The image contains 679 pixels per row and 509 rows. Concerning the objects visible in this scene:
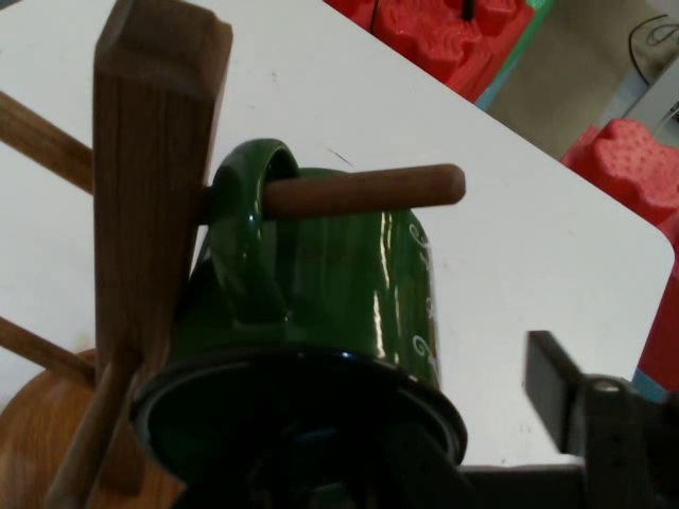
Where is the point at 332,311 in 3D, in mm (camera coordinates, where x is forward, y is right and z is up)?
(146, -2, -13)

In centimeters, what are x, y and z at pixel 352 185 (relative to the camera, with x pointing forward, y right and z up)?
(14.5, 0.3, 1.6)

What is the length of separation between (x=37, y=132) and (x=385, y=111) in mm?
512

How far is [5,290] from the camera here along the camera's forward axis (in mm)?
420

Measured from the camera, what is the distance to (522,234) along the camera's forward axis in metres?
0.585

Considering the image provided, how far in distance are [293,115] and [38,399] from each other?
0.330m

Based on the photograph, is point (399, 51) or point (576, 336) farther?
point (399, 51)

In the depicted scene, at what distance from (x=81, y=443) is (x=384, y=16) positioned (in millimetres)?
736

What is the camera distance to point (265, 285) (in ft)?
0.466

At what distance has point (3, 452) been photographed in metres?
0.355

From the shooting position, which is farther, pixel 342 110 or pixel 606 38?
pixel 606 38

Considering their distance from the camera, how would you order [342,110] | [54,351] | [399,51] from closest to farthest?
1. [54,351]
2. [342,110]
3. [399,51]

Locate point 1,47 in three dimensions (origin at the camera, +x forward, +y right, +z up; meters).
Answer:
(0.534, -0.279, 0.171)

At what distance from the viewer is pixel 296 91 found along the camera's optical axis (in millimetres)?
610

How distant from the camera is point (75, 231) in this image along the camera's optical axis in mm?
458

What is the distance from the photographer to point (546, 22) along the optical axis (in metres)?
2.004

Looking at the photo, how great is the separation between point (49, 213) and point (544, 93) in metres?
1.589

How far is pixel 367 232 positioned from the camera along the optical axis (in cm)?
16.2

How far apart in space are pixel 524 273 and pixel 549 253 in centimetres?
3.9

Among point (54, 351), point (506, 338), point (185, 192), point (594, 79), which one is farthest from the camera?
point (594, 79)

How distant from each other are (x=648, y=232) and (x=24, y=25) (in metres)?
0.606

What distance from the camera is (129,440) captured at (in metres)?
0.286

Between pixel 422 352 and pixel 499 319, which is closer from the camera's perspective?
pixel 422 352
